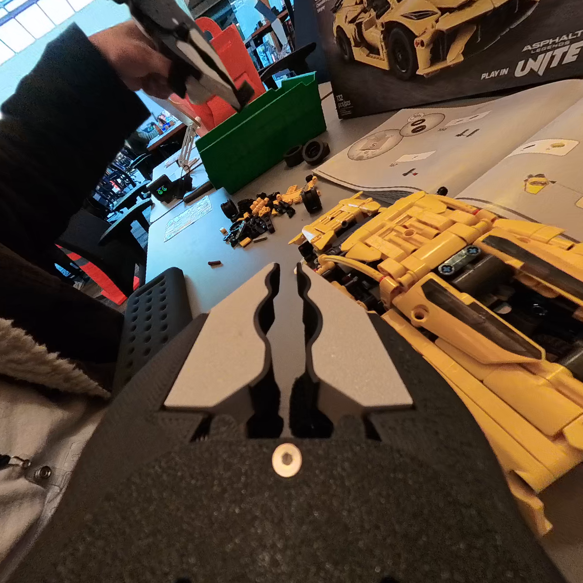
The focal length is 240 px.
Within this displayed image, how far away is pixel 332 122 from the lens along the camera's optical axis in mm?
564

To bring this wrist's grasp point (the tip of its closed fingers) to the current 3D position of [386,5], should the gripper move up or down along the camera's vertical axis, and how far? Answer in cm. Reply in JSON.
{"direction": "up", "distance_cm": 39.6}

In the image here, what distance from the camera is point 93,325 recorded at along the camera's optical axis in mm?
308

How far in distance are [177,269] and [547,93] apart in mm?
494

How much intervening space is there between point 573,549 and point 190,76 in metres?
0.543

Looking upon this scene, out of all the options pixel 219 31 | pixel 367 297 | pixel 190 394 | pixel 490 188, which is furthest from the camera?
pixel 219 31

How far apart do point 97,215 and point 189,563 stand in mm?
4661

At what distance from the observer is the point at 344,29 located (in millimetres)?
416

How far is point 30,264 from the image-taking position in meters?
0.272

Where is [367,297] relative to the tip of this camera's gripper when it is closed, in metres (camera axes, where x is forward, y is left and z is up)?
(0.013, -0.052, -0.019)

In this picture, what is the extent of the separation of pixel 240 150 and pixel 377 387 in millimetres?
557

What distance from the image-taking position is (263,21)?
11.037 feet

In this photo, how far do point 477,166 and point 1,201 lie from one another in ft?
1.875

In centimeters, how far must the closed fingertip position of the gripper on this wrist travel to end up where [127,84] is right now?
43.1

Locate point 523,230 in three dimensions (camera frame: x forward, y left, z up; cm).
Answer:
(13.7, -13.0, 3.4)

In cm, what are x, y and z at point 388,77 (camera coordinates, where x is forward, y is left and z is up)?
(41.4, -16.4, 36.3)

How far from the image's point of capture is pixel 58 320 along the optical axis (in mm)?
269

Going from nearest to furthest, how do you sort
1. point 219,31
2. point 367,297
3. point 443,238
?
point 443,238
point 367,297
point 219,31

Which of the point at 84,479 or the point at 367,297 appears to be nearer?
the point at 84,479

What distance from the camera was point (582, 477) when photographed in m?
0.105

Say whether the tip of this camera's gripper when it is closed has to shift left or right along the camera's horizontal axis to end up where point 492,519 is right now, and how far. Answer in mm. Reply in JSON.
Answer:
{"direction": "right", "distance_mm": 38}

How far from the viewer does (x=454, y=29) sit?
1.038 ft

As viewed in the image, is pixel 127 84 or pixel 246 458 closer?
pixel 246 458

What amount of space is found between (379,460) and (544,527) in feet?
0.281

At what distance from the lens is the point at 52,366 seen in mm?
233

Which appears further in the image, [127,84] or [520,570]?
[127,84]

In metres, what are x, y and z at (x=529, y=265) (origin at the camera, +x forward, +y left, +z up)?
(0.111, -0.108, 0.012)
